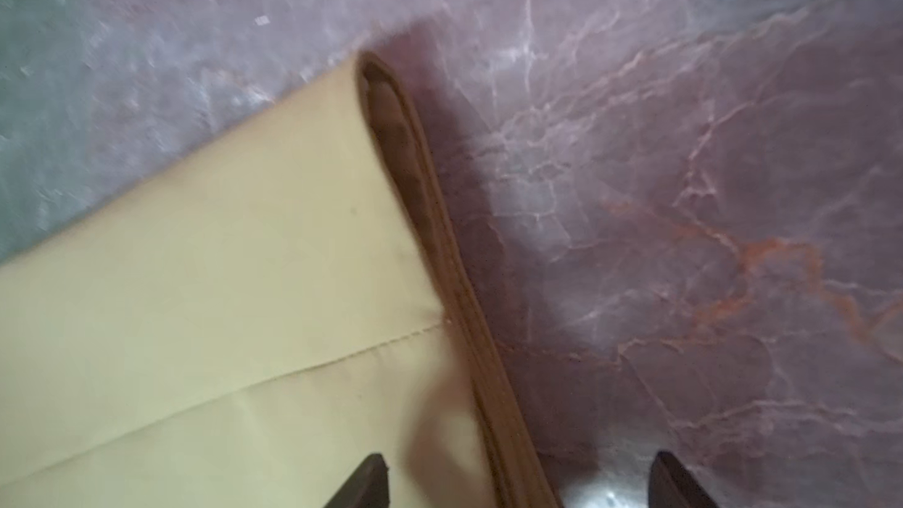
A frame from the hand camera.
finger alignment to the cloth at <242, 334> (inches)	left by 3.0 / up by 0.4
the cloth at <242, 334> depth (from camera) (inches)	4.7
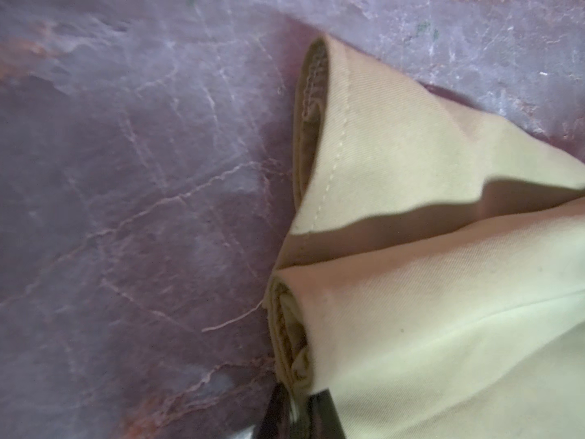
finger alignment to the cloth at <445, 278> (inches)	right by 1.8 / up by 1.6
the cloth at <445, 278> depth (from camera) (inches)	3.3
